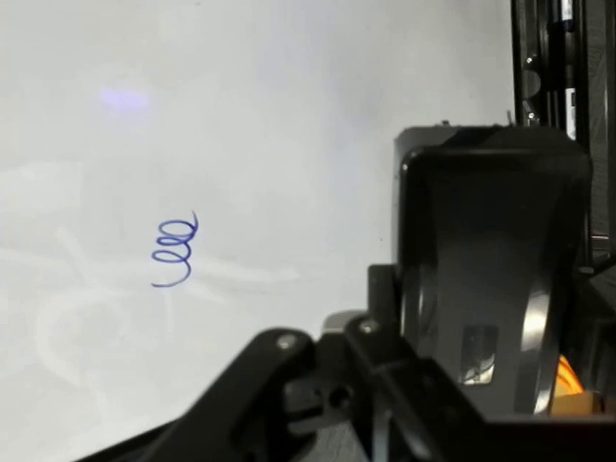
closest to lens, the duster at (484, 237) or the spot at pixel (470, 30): the duster at (484, 237)
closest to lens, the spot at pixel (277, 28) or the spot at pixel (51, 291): the spot at pixel (51, 291)
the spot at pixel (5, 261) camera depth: 33.3 cm
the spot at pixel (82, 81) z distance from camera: 35.1 cm
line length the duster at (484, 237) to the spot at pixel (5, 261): 29.6 cm
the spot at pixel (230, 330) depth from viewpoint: 43.4 cm
